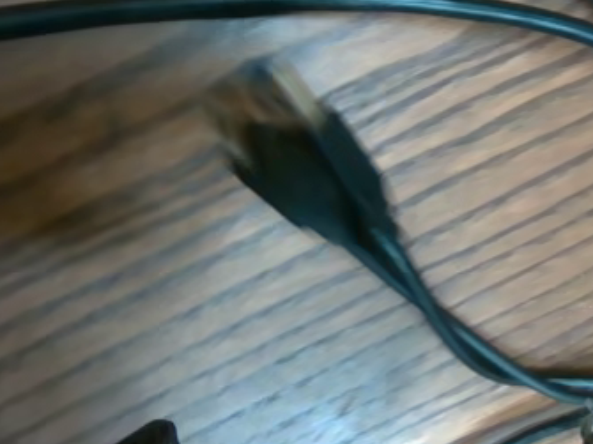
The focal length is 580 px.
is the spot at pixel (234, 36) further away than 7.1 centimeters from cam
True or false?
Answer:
true
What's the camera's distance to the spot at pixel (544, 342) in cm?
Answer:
approximately 15.8 centimeters
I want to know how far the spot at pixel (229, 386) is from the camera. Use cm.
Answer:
approximately 14.2 centimeters
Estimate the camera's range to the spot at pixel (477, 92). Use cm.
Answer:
approximately 13.7 centimeters
